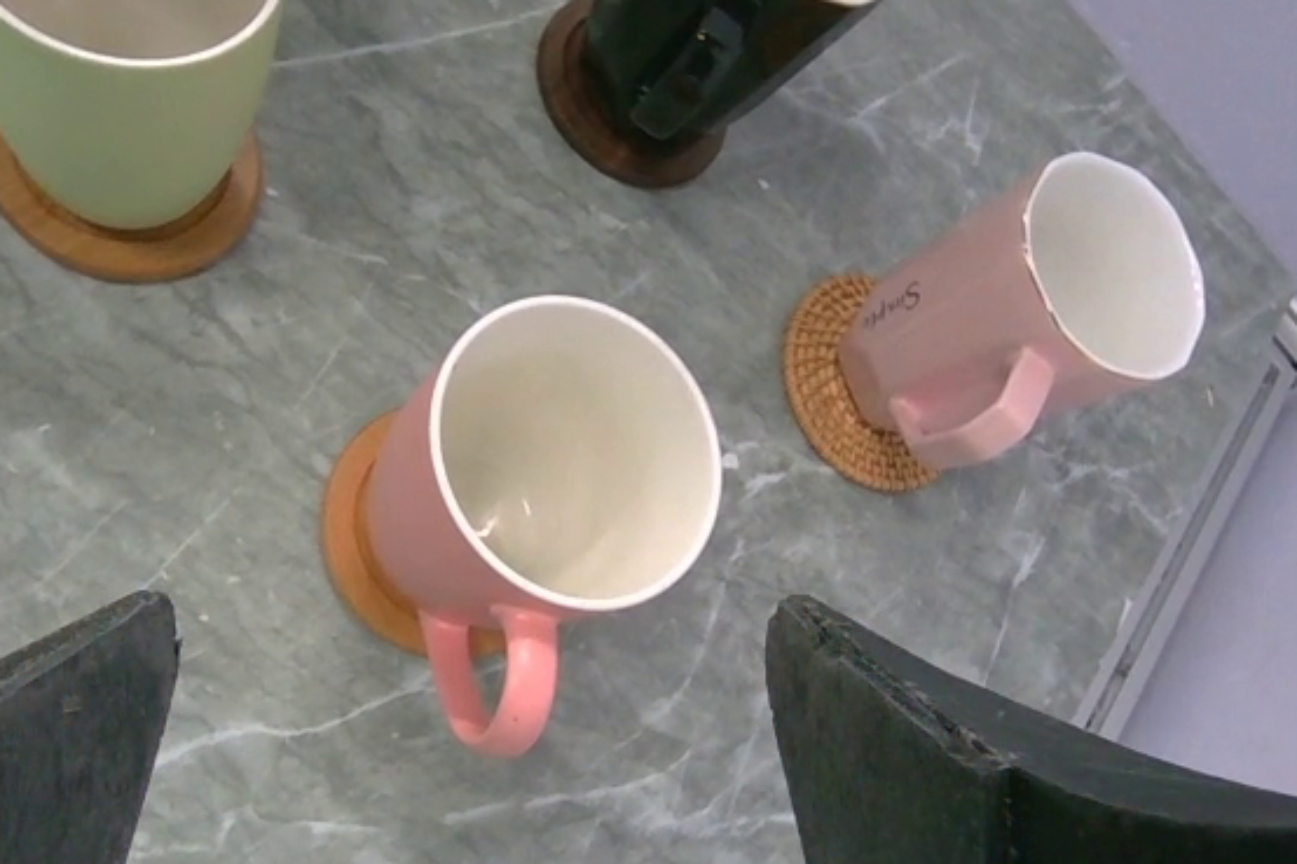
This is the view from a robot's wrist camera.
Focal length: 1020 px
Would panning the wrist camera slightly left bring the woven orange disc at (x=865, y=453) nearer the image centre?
no
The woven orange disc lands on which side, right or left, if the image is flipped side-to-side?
left
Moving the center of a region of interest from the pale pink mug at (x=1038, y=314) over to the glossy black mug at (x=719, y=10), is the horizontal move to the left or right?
left
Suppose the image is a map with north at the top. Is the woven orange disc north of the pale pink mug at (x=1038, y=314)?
no
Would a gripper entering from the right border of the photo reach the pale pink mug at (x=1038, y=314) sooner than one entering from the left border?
yes
